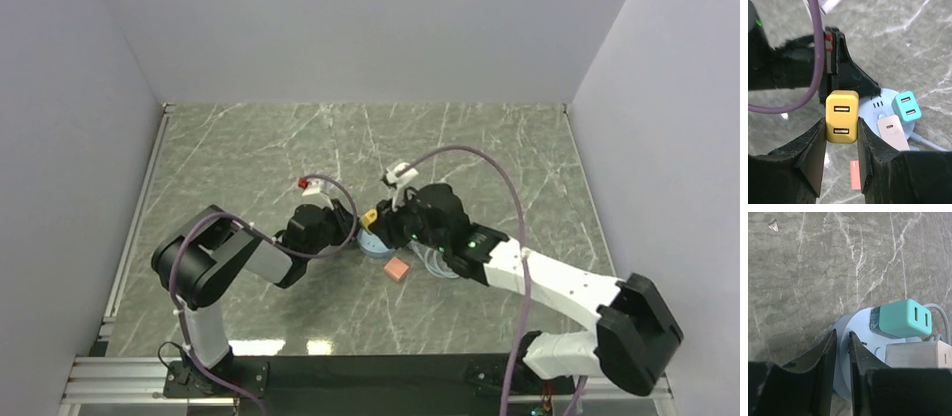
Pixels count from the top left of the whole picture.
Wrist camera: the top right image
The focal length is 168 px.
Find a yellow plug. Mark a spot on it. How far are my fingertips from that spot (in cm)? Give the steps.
Where the fingertips would meet: at (841, 121), depth ~ 14.9 cm
Yellow plug: at (842, 115), depth ~ 12.9 cm
Ahead = object depth - fingertip depth = 12.9 - 14.9 = -2.0 cm
Right of the fingertips ~ 0.1 cm
Down from the fingertips ~ -0.7 cm
Straight-line distance = sqrt(ahead**2 + right**2 + down**2) = sqrt((-2.0)**2 + 0.1**2 + (-0.7)**2) = 2.1 cm
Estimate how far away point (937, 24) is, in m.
0.329
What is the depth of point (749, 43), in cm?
14.0
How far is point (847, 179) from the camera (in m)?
0.281
